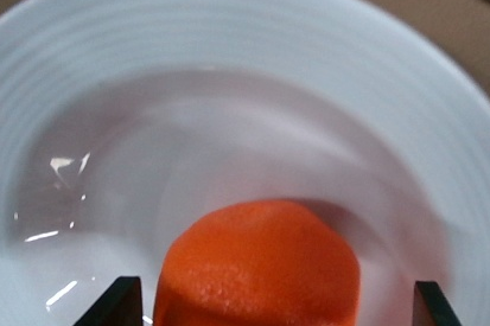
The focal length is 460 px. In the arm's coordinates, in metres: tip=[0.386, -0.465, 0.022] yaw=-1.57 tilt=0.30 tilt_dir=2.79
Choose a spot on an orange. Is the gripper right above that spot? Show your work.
Orange: pixel (258, 300)
Going straight down, the gripper lands at: (278, 305)
Error right in the picture ≈ -0.001 m
Error up in the picture ≈ 0.026 m
Picture right, in the arm's axes = (cos(yaw), sin(yaw)) = (cos(-1.57), sin(-1.57)) = (0.001, -1.000)
Picture up, in the arm's axes = (-sin(yaw), cos(yaw)) = (1.000, 0.001)
Move = error right * picture right + error up * picture up = -0.001 * (0.001, -1.000) + 0.026 * (1.000, 0.001) = (0.026, 0.001) m
Target = tip + move = (0.386, -0.465) + (0.026, 0.001) = (0.412, -0.464) m
Distance to move = sqrt(0.026^2 + 0.001^2) = 0.026 m
Lined up (within 0.02 m)? 0.026 >= 0.02, so no
